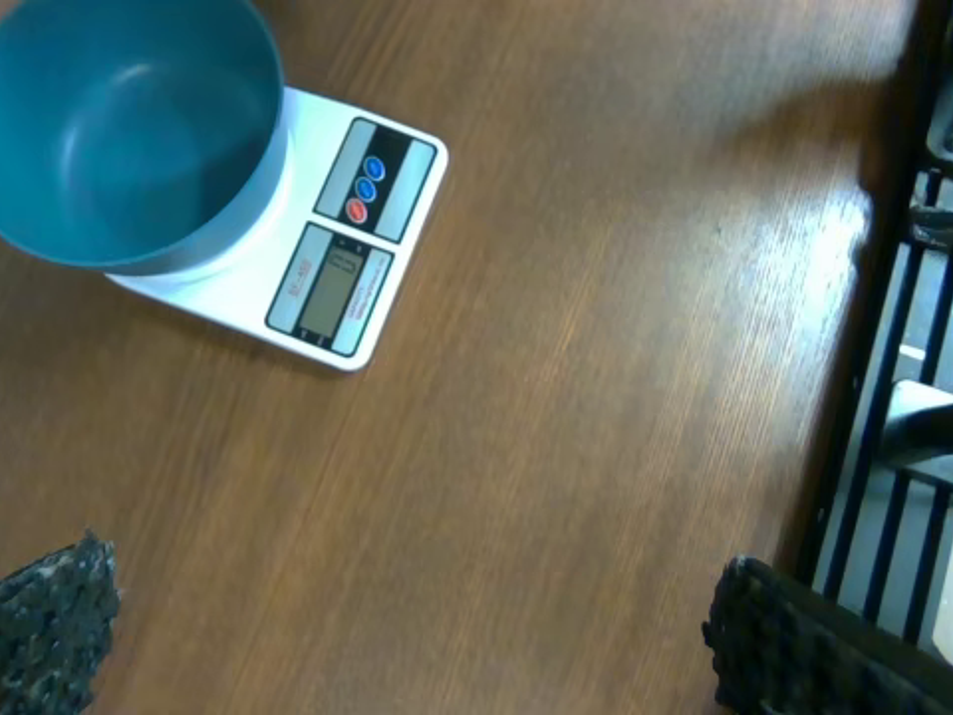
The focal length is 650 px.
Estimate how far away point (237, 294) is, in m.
0.373
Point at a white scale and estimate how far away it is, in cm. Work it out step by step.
Position in the image: (300, 286)
Endpoints: (236, 328), (327, 99)
Apparent size = sqrt((327 - 236)^2 + (328 - 99)^2) = 246 px
Actual size: about 15.2 cm
Depth = focal length * actual size / apparent size = 650 * 15.2 / 246 = 40.2 cm
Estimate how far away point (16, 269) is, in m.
0.413
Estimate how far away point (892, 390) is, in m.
0.338
